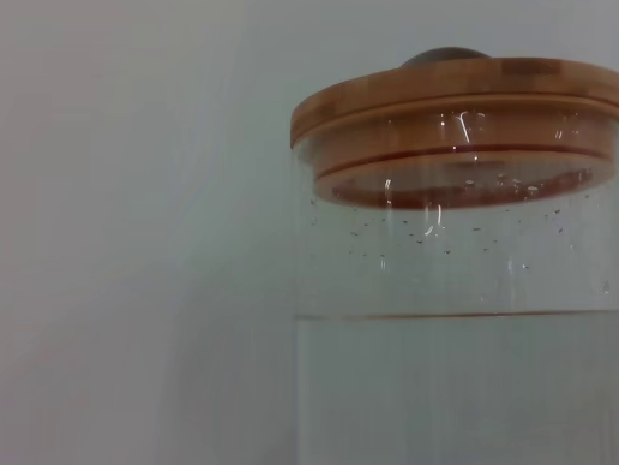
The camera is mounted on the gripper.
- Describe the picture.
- A clear container with a brown wooden-looking lid and a round knob is partly filled with clear liquid, with droplets on its inner wall, against a plain pale background.
- please estimate depth for the jar near (464, 309)
- ~283 millimeters
- The spot at (278, 270) from the jar near (464, 309), distance?
- ~185 millimeters
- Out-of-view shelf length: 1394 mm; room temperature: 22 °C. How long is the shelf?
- The shelf is 1394 mm long.
- i need the depth for the spot at (392, 200)
- ~298 millimeters
- the depth at the spot at (181, 178)?
- ~446 millimeters
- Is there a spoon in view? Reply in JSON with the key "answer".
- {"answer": "no"}
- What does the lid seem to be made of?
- Wood
